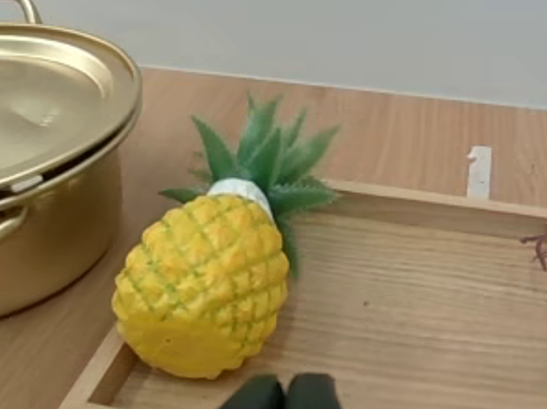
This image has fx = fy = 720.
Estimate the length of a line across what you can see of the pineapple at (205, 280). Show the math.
Actual size ≈ 10.7 cm
Edge pixels: (164, 369), (279, 127)
Size in pixels = √((279 − 164)² + (369 − 127)²) = 268 px
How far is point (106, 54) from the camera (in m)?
0.347
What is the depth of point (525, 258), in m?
0.332
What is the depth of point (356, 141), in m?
0.433
